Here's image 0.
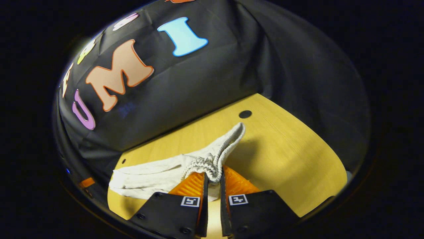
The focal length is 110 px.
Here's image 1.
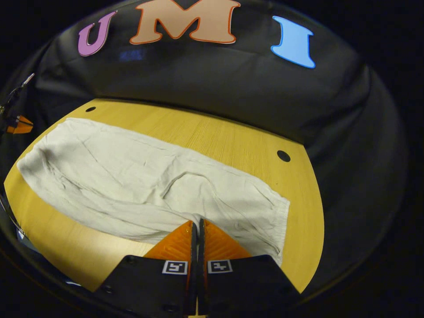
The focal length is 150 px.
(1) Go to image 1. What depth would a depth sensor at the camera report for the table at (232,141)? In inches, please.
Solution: 17.8
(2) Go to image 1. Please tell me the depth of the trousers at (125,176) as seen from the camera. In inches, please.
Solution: 10.5
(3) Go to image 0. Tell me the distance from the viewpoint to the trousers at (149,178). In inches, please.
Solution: 11.9
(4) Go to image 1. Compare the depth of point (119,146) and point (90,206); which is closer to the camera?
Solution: point (90,206)
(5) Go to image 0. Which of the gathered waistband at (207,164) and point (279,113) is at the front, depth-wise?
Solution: gathered waistband at (207,164)
